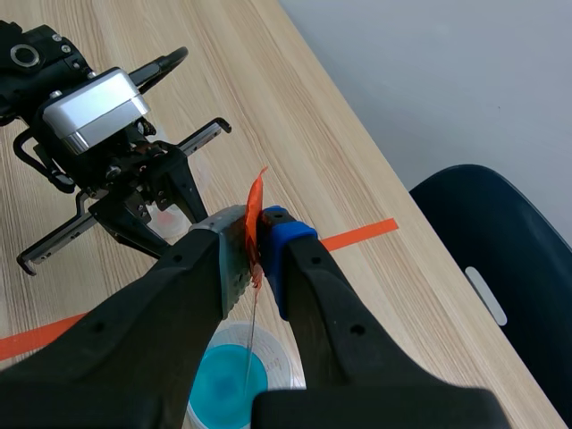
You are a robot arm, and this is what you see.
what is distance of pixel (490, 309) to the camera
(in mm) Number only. 602
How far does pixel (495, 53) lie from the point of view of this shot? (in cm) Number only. 84.9
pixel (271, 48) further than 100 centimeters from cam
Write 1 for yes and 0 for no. 0
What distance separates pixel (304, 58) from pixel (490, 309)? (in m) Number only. 0.593
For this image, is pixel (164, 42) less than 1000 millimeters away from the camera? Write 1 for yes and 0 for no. 1
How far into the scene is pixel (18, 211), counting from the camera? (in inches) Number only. 15.5
